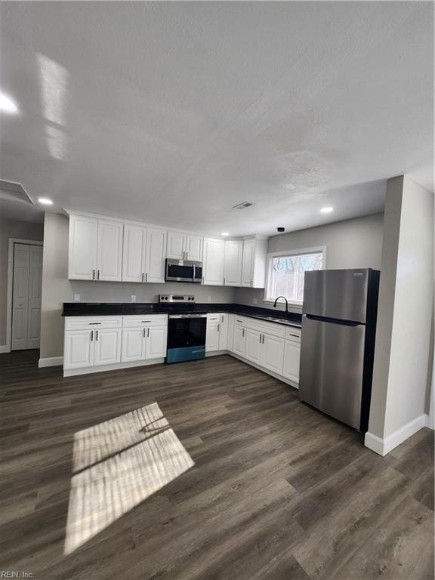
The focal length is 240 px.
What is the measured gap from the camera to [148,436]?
7.73 feet

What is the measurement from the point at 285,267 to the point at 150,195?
2.87 m

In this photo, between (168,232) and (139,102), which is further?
(168,232)

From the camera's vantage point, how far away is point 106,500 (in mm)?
1648

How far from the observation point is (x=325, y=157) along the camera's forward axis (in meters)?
1.88

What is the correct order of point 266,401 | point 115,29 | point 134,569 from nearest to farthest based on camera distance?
point 115,29
point 134,569
point 266,401

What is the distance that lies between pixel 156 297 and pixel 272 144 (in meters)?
3.73

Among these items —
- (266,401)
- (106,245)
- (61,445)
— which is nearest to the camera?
(61,445)

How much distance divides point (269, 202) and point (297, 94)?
5.51ft

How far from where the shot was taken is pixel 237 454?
2152mm

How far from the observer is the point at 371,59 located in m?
1.05

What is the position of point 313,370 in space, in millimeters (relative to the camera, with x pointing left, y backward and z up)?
(-1208, -3041, -1017)

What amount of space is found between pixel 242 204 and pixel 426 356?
273 cm

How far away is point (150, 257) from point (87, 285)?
1.21 meters

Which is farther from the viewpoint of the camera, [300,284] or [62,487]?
[300,284]

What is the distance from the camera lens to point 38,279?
16.2 feet

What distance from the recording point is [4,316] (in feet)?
15.2

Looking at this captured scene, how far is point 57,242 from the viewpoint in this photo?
159 inches

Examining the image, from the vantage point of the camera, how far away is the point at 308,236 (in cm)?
414

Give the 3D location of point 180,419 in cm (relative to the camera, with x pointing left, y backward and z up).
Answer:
(41, -266, -143)

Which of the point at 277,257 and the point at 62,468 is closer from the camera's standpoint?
the point at 62,468

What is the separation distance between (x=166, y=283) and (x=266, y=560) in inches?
165

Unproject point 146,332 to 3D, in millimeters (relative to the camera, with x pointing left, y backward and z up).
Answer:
(1230, -4145, -736)
